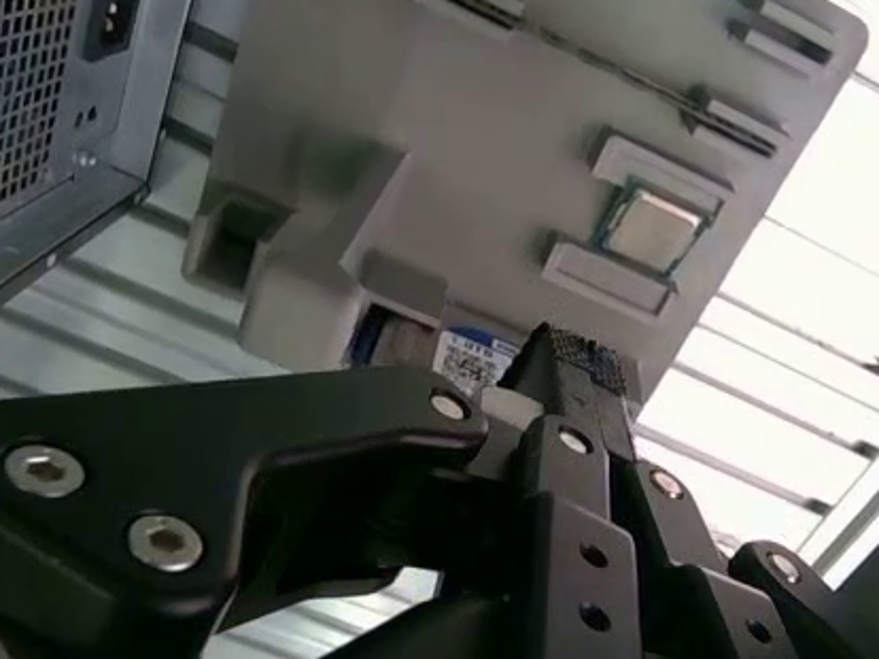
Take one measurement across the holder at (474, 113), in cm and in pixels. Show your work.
Real size ≈ 23.1 cm
Opposite edges: (221, 119), (789, 174)
Size in the image = √((789 − 221)² + (174 − 119)²) = 571 px
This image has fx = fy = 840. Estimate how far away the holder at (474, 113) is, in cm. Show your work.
Depth = focal length × real size ÷ size in the image = 840 × 23.1 ÷ 571 = 34.0 cm
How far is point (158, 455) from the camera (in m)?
0.083
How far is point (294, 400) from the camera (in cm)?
10.1
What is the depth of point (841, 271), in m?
0.368
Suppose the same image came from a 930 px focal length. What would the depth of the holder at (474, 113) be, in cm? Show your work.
Depth = focal length × real size ÷ size in the image = 930 × 23.1 ÷ 571 = 37.6 cm
